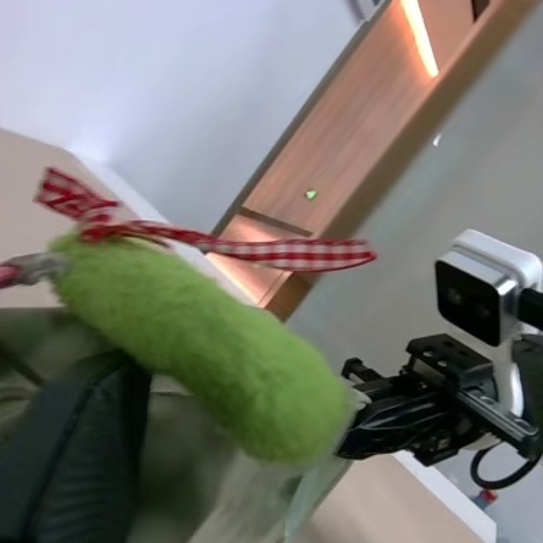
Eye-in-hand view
In the real world, how wide is the plush, in mm?
16 millimeters
How far into the scene is the plush, counting from the camera?
A) 82 millimeters
B) 41 millimeters
A
